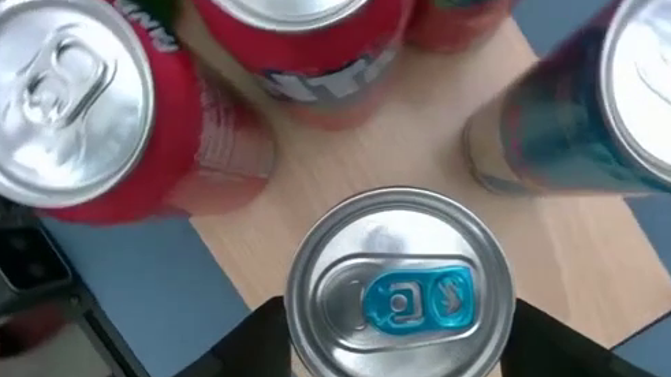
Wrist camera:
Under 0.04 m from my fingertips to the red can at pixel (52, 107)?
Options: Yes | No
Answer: No
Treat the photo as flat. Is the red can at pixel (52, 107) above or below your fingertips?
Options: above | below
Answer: above
